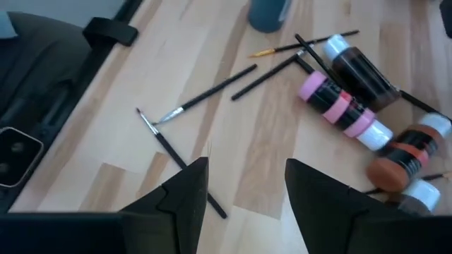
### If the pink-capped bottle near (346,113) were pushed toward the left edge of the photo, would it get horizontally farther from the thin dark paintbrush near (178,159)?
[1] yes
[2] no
2

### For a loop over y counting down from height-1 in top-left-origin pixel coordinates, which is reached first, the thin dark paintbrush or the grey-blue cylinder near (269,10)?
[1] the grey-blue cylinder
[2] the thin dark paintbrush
2

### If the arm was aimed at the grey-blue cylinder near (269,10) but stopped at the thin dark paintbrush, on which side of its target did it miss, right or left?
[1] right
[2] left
2

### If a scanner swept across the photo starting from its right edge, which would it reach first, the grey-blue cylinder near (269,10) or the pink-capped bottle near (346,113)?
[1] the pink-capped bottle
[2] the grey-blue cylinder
1

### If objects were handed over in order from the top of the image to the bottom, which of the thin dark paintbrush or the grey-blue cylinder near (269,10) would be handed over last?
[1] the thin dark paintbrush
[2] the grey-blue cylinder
1

